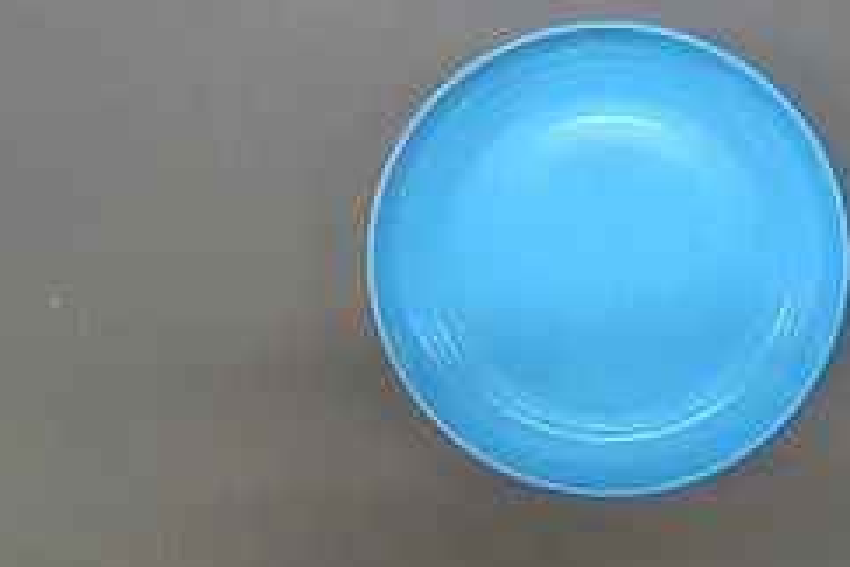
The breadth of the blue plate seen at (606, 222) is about 196 mm.
